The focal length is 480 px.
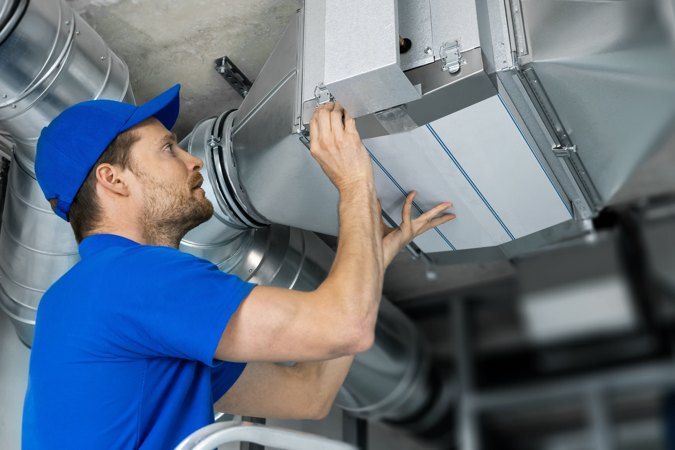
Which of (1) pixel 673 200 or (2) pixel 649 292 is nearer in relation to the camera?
(1) pixel 673 200

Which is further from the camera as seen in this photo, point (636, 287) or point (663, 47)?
point (636, 287)

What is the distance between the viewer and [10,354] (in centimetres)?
140

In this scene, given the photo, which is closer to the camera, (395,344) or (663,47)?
(663,47)

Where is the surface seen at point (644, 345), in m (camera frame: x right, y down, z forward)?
(4.45, 1.75, 6.99)

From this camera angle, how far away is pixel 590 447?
299 inches

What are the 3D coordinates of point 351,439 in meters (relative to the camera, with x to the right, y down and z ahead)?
(0.08, 1.21, 2.72)

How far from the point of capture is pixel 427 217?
111 cm

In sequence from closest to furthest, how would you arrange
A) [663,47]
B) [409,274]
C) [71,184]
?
[663,47]
[71,184]
[409,274]

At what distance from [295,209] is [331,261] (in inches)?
18.3

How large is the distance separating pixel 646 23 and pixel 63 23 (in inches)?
42.9

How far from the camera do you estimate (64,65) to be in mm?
1034

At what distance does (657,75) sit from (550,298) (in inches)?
213

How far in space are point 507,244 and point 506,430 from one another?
7.91m

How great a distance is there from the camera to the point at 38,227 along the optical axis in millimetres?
1188

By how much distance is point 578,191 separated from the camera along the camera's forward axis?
1148 mm

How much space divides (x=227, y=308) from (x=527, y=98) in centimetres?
66

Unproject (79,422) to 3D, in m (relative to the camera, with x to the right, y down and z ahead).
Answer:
(-0.38, 0.29, 0.72)

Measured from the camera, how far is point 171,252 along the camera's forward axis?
0.75 meters

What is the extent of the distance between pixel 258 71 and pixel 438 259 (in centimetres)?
81

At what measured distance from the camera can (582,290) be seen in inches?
208

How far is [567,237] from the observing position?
4.28 ft

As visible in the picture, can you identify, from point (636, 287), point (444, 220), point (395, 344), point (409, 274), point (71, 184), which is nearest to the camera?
point (71, 184)
